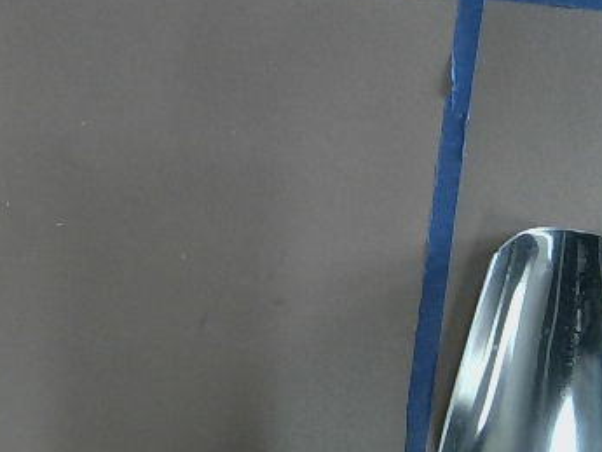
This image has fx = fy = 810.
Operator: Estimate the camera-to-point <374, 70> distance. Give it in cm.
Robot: 32.5 centimetres
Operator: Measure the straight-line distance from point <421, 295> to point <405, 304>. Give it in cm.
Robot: 0.7 centimetres
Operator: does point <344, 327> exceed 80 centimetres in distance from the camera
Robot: no
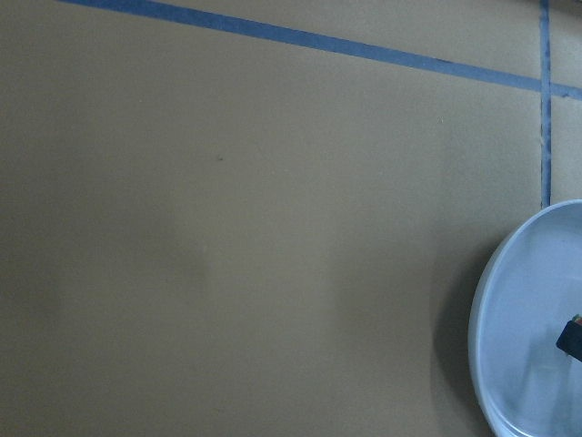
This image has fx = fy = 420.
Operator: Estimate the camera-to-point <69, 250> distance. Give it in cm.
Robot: 22.7 centimetres
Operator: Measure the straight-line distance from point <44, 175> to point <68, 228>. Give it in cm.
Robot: 3.1 centimetres
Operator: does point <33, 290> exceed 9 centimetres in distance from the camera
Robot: yes
